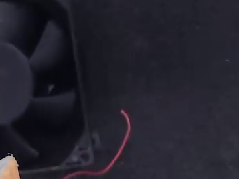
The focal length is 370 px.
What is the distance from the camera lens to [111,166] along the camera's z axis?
209mm

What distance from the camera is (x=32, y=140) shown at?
0.184 m

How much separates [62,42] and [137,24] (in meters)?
0.046

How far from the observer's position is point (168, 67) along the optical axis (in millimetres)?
203

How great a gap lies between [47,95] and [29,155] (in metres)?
0.033

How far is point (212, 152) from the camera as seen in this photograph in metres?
0.205

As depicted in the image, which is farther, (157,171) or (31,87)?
(157,171)

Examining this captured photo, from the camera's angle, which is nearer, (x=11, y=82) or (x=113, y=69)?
(x=11, y=82)

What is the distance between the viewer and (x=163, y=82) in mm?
204

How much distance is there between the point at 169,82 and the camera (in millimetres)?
203

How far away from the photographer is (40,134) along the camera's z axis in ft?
0.605

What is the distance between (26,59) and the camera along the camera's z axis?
0.179 meters

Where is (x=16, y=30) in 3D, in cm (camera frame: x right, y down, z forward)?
(-5.4, -3.2, 18.3)

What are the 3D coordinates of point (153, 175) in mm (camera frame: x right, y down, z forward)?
(19, 50, 208)

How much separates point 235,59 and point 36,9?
0.113m

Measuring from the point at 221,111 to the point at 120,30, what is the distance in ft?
0.241
